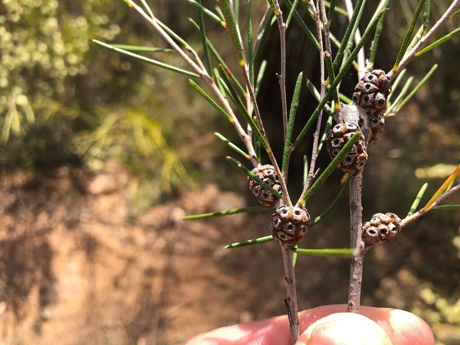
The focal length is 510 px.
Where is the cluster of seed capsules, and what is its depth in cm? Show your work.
Position in the image: (376, 121)
Edge pixels: (342, 170), (382, 70)
Span in pixels = sqrt((382 - 342)**2 + (170 - 70)**2) = 108 px
Physical span ~ 2.4 cm
Distance from the camera = focal length * physical span / span in pixels = 510 * 2.4 / 108 = 11.3 cm
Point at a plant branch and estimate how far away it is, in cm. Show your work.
Position in the image: (355, 242)
Edge pixels: (355, 311), (356, 173)
Span in pixels = sqrt((356 - 355)**2 + (311 - 173)**2) = 138 px
Physical span ~ 3.1 cm
Distance from the camera = focal length * physical span / span in pixels = 510 * 3.1 / 138 = 11.5 cm
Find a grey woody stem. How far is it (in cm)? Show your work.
Position in the image: (320, 116)
Edge pixels: (300, 198), (317, 2)
Span in pixels = sqrt((317 - 300)**2 + (198 - 2)**2) = 197 px
Physical span ~ 4.3 cm
Distance from the camera = focal length * physical span / span in pixels = 510 * 4.3 / 197 = 11.1 cm
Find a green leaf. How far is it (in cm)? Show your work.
Position in the image: (338, 79)
Edge pixels: (292, 149), (383, 10)
Span in pixels = sqrt((383 - 292)**2 + (149 - 10)**2) = 166 px
Physical span ~ 3.3 cm
Distance from the camera = focal length * physical span / span in pixels = 510 * 3.3 / 166 = 10.1 cm
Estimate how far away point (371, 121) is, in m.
0.12
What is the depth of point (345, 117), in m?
0.11
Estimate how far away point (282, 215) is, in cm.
10.7
